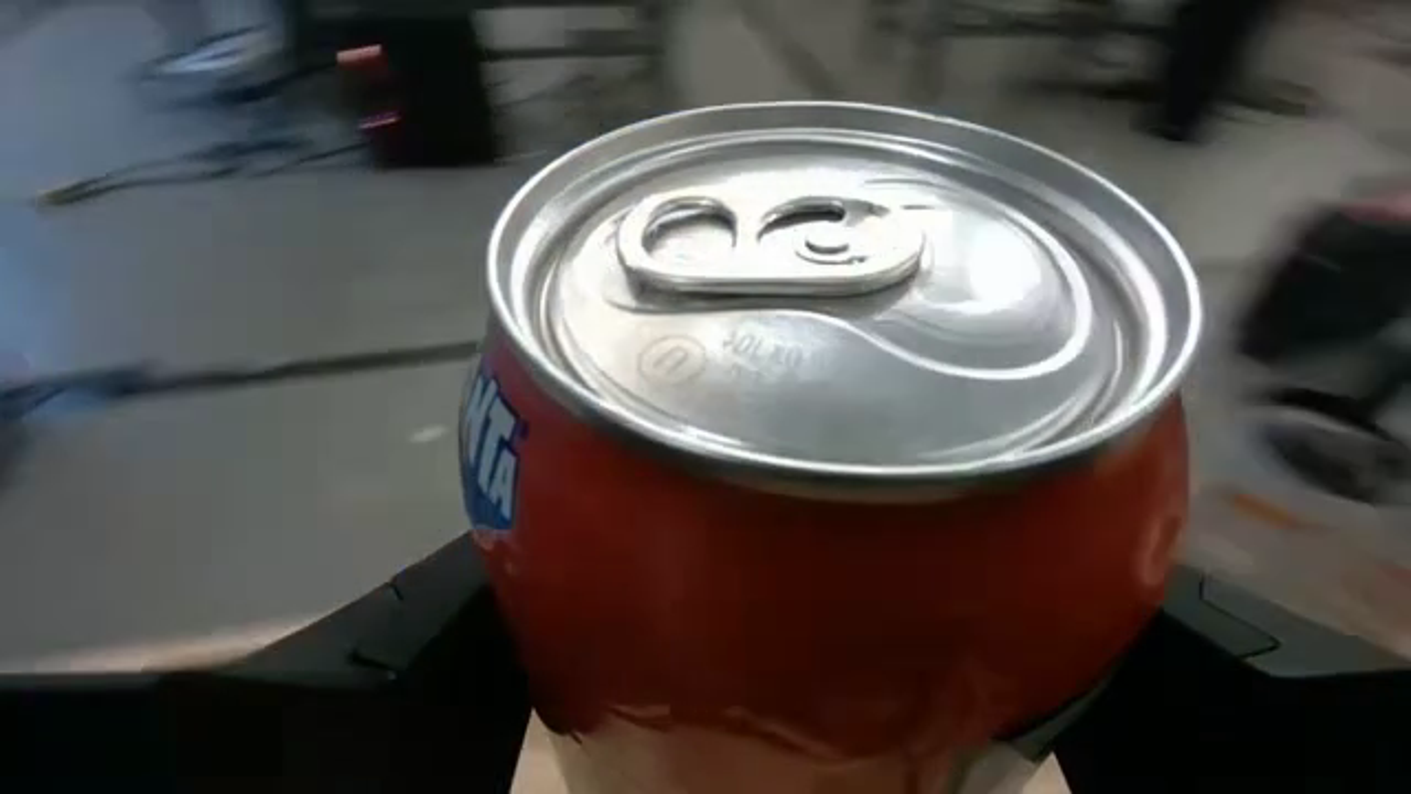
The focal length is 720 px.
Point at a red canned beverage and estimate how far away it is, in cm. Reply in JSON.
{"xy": [825, 431], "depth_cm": 5.5}
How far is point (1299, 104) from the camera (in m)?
3.277
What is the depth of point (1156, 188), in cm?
267.8
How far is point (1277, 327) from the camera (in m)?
1.838
